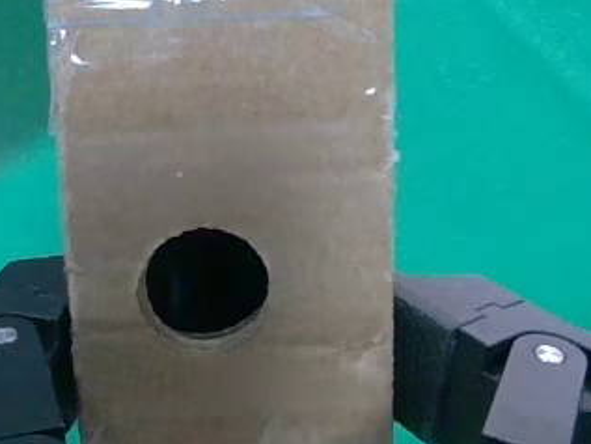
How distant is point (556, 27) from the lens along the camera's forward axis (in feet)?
2.04

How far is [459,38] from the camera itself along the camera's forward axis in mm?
613

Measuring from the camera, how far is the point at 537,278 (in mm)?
600

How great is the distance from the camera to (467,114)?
607mm

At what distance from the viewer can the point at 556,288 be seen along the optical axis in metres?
0.60

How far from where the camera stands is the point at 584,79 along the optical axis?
24.36 inches

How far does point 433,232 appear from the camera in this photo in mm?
593

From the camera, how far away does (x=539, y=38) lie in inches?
24.35
